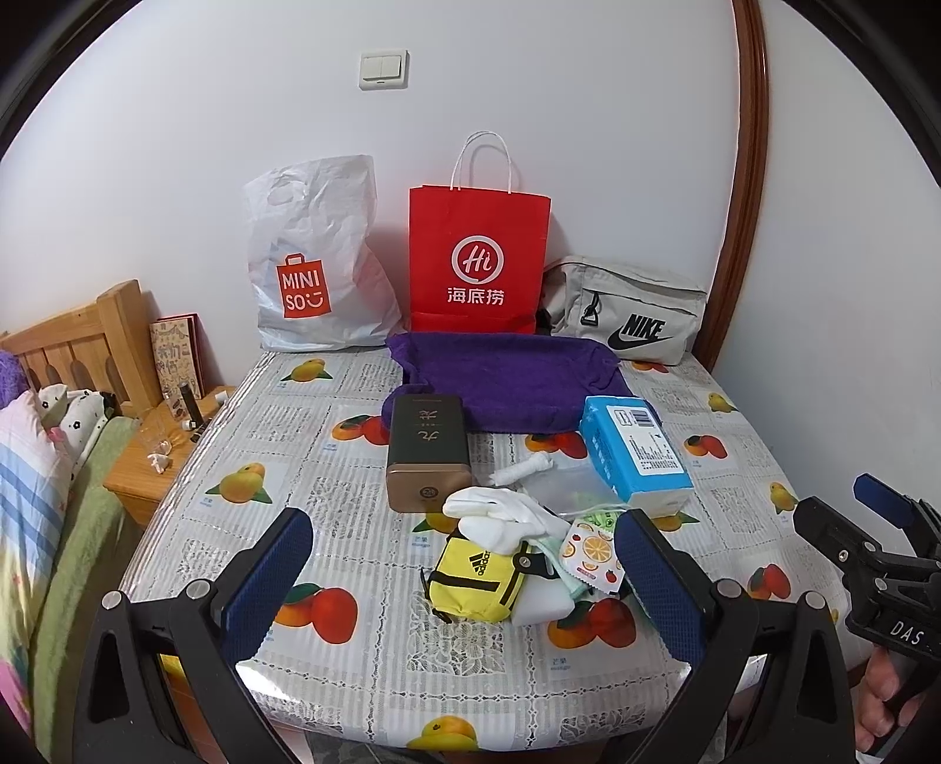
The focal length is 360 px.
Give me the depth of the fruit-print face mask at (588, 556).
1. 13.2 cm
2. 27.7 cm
2

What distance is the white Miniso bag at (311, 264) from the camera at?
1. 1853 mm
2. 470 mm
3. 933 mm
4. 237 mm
2

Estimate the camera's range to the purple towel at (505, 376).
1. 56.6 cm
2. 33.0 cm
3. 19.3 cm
1

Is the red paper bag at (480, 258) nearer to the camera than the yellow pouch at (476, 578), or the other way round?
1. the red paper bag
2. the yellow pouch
2

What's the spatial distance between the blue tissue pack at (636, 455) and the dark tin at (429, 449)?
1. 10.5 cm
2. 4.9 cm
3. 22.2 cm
3

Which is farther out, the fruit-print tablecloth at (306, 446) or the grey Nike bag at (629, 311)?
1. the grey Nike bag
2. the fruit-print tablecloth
1

